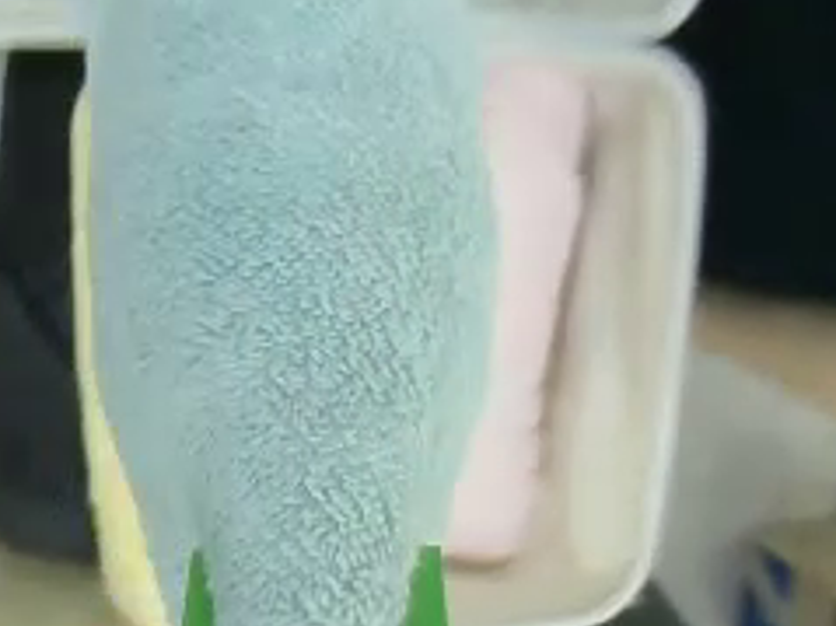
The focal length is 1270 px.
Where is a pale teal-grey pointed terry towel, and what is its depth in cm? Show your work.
Location: (281, 85)
Opposite edges: (96, 309), (488, 301)
Size in pixels = √((488 − 96)² + (309 − 301)²) = 392 px
Physical size ≈ 4.9 cm
Distance = focal length × physical size / size in pixels = 1270 × 4.9 / 392 = 15.9 cm
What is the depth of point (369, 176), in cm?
15.3
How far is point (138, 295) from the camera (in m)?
0.153
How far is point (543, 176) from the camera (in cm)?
49.2
